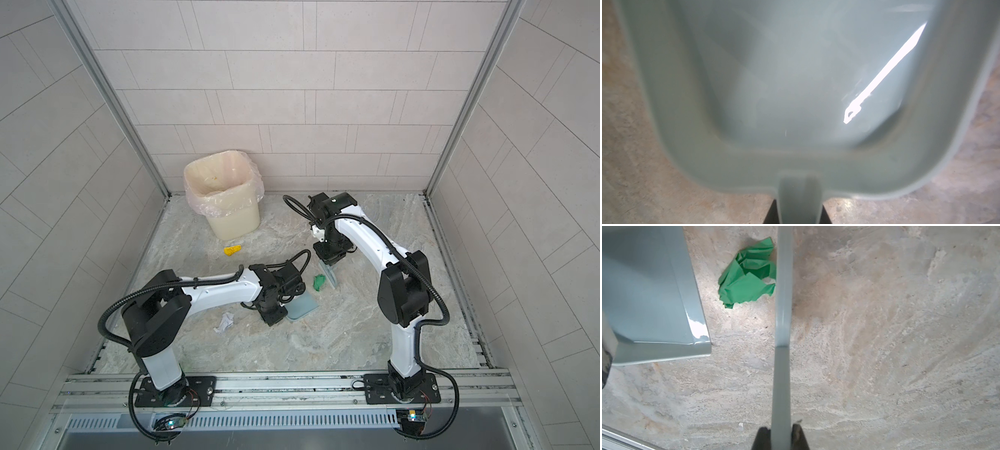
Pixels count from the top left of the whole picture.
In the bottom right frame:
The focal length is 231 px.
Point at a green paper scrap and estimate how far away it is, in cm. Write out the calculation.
Position in the image: (748, 278)
Opposite edges: (740, 251), (756, 299)
Apparent size = sqrt((756 - 740)**2 + (299 - 251)**2) = 51 px
Real size ~ 4.0 cm
Distance from the camera = focal length * real size / apparent size = 231 * 4.0 / 51 = 18.1 cm
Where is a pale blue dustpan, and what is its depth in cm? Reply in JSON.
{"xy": [626, 278], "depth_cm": 21.1}
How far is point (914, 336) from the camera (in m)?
0.224
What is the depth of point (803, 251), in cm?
19.4
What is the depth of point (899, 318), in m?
0.216
